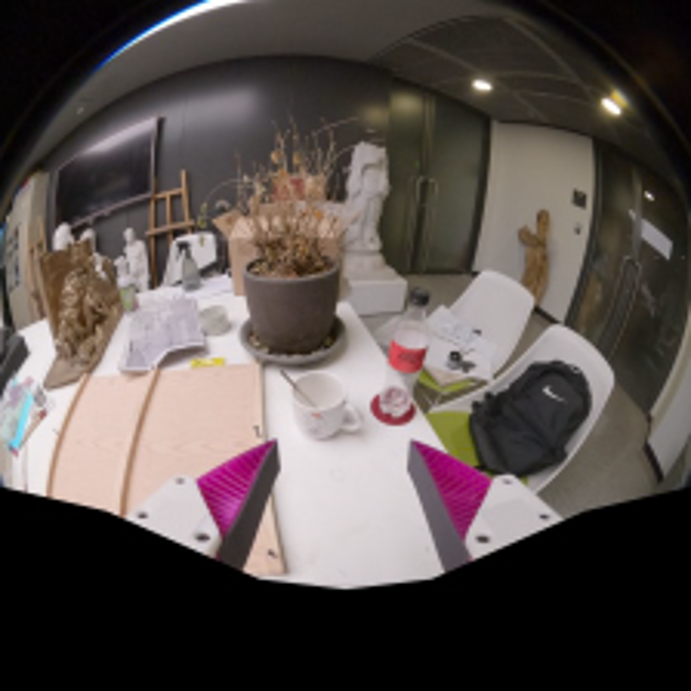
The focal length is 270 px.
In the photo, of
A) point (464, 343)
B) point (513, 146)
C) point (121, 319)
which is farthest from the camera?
point (513, 146)

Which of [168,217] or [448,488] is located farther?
[168,217]

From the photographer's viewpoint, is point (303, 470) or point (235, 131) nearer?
point (303, 470)

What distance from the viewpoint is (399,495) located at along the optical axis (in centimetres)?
36.1

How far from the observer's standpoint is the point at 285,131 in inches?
72.29

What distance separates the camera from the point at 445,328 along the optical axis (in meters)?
1.315

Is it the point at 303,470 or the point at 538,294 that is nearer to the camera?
the point at 303,470

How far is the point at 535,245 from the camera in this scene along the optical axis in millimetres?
2307

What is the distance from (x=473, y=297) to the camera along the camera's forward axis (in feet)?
4.117

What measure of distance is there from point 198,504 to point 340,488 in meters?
0.338

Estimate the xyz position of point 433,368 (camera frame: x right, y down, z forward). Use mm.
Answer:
(344, 98, 1039)

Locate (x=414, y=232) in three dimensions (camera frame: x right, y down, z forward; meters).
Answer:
(0.849, -1.395, 3.112)

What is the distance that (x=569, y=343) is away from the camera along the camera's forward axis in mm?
718

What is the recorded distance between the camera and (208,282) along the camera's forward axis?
3.310ft

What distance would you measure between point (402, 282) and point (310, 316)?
1984 mm

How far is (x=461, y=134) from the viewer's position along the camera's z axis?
7.925ft

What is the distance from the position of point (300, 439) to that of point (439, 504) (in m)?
0.385

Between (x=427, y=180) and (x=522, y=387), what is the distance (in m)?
2.934

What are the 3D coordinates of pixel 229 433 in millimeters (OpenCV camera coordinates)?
(-209, 159, 429)

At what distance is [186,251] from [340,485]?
3.162 ft

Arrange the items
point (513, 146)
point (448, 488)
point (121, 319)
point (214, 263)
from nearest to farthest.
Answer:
point (448, 488), point (121, 319), point (214, 263), point (513, 146)

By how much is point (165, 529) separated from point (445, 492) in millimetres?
109

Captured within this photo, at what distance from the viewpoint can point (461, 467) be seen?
0.113m
